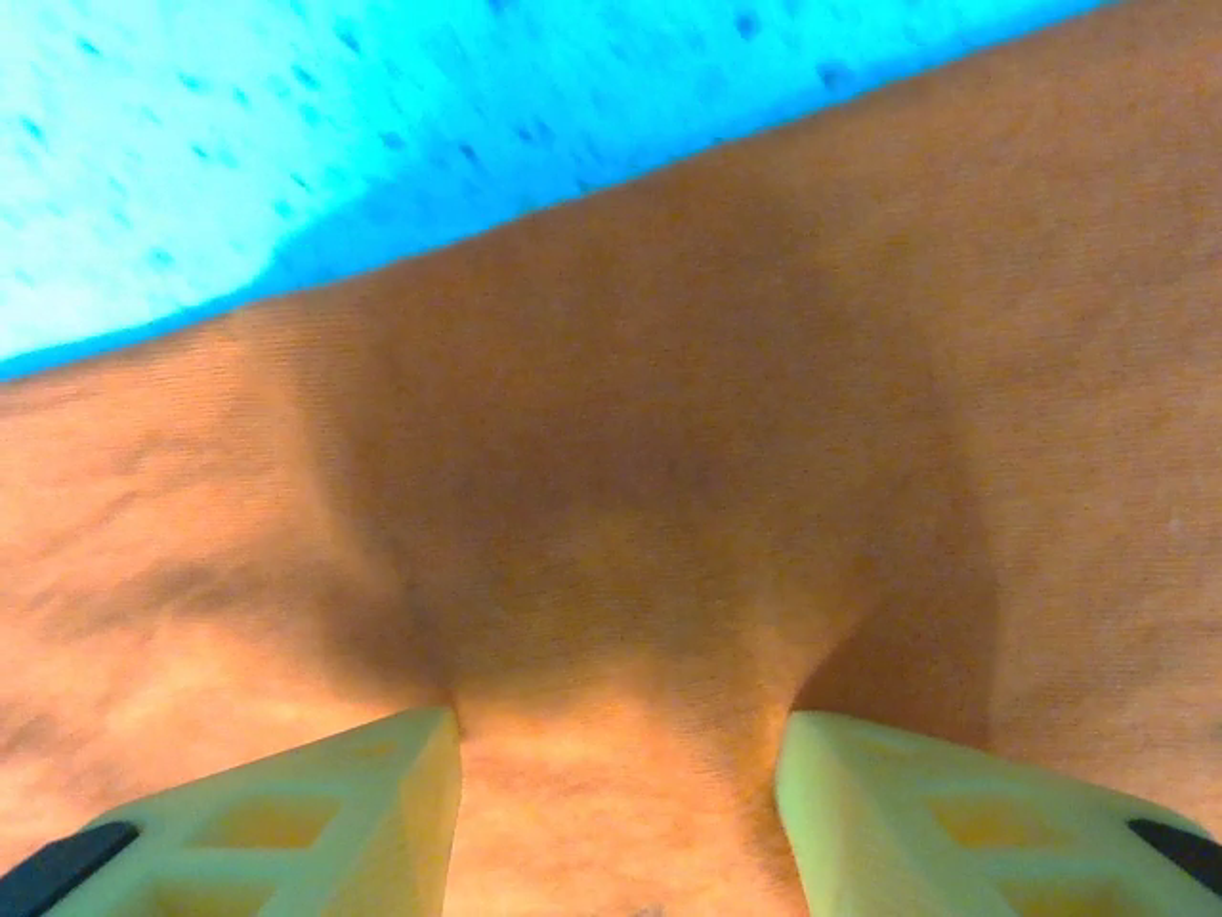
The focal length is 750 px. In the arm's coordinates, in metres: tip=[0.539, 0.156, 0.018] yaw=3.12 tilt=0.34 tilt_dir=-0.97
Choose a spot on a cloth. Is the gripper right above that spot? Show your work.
Cloth: pixel (829, 415)
Where the gripper would land: (627, 736)
Gap right in the picture: about 0.023 m
Gap up in the picture: about 0.042 m
Picture right, in the arm's axes = (cos(yaw), sin(yaw)) = (cos(3.12), sin(3.12)) = (-1.000, 0.022)
Picture up, in the arm's axes = (-sin(yaw), cos(yaw)) = (-0.022, -1.000)
Move = gap right * picture right + gap up * picture up = 0.023 * (-1.000, 0.022) + 0.042 * (-0.022, -1.000) = (-0.024, -0.041) m
New position = tip + move = (0.539, 0.156) + (-0.024, -0.041) = (0.515, 0.115) m
Distance to move = sqrt((-0.024)^2 + (-0.041)^2) = 0.048 m
Lined up (within 0.02 m)? 0.048 >= 0.02, so no
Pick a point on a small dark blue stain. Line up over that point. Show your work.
Small dark blue stain: pixel (753, 29)
Where the gripper would land: (627, 736)
Gap right in the picture: about 0.014 m
Gap up in the picture: about 0.081 m
Picture right, in the arm's axes = (cos(yaw), sin(yaw)) = (cos(3.12), sin(3.12)) = (-1.000, 0.022)
Picture up, in the arm's axes = (-sin(yaw), cos(yaw)) = (-0.022, -1.000)
Move = gap right * picture right + gap up * picture up = 0.014 * (-1.000, 0.022) + 0.081 * (-0.022, -1.000) = (-0.016, -0.081) m
New position = tip + move = (0.539, 0.156) + (-0.016, -0.081) = (0.523, 0.075) m
Distance to move = sqrt((-0.016)^2 + (-0.081)^2) = 0.083 m
Lined up already (within 0.02 m)? 0.083 >= 0.02, so no
